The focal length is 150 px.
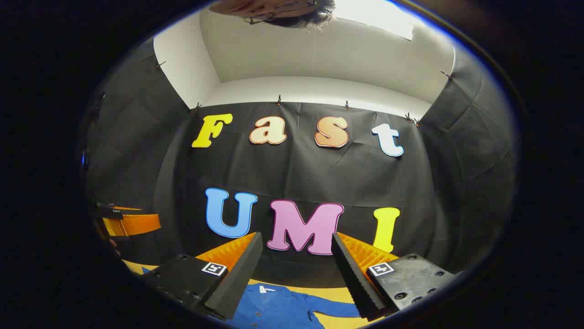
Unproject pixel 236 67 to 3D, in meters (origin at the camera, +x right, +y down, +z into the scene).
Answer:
(-1.148, -2.322, 2.131)

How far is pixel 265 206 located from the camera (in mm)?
851

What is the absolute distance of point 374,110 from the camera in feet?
4.346

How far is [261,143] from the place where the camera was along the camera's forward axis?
1067 millimetres

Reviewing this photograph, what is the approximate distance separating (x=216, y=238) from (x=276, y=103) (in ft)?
4.568

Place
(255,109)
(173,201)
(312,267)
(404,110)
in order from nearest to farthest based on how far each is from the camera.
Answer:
(312,267)
(173,201)
(255,109)
(404,110)

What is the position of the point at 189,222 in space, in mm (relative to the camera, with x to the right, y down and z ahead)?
(-768, 458, 813)

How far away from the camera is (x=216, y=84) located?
2.378 metres

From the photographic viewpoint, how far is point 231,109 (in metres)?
1.291

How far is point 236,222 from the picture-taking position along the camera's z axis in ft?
2.648

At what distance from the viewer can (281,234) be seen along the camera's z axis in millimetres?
758

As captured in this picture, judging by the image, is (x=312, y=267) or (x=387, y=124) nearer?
(x=312, y=267)

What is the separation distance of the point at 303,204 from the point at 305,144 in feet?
1.600

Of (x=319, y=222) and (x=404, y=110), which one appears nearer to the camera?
(x=319, y=222)

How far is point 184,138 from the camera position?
1.132 metres

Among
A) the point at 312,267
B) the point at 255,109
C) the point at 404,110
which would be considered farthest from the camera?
the point at 404,110

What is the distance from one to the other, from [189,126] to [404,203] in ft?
6.752

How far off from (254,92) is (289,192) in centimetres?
206.3

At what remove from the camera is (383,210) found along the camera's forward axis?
0.763 m

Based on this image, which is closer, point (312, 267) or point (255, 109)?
point (312, 267)

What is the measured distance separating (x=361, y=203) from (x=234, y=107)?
1484 mm

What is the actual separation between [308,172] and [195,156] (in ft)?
3.168

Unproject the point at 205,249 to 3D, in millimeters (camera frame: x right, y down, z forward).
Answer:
(-608, 642, 721)
